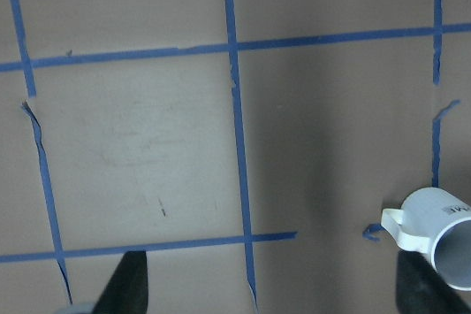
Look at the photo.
To line the gripper up with the cup located at x=463, y=244, it needs to move 25.0 cm right.
The fingertips would draw even with the cup located at x=463, y=244 after a forward move of 30.7 cm.
